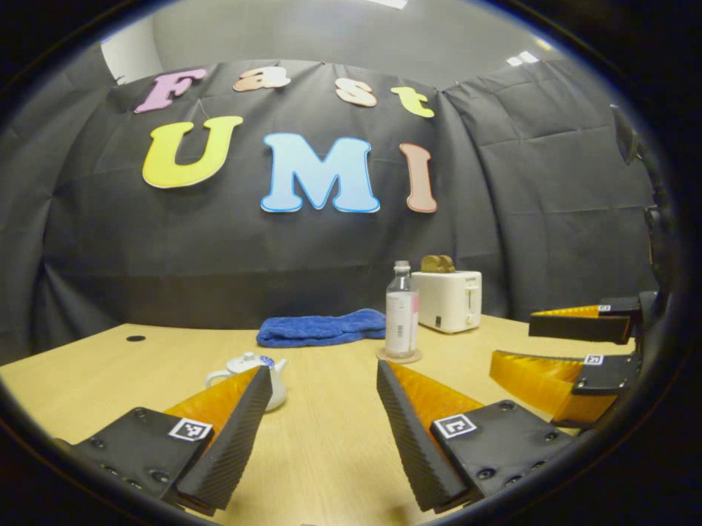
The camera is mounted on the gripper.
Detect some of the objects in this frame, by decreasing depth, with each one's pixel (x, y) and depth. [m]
1. colorful wall letter: [411, 100]; 0.825 m
2. colorful wall letter: [357, 92]; 0.781 m
3. colorful wall letter: [420, 199]; 0.778 m
4. colorful wall letter: [346, 164]; 0.733 m
5. blue towel: [365, 322]; 0.609 m
6. colorful wall letter: [160, 170]; 0.601 m
7. white toaster: [449, 302]; 0.512 m
8. clear plastic bottle: [402, 293]; 0.409 m
9. white teapot: [237, 365]; 0.264 m

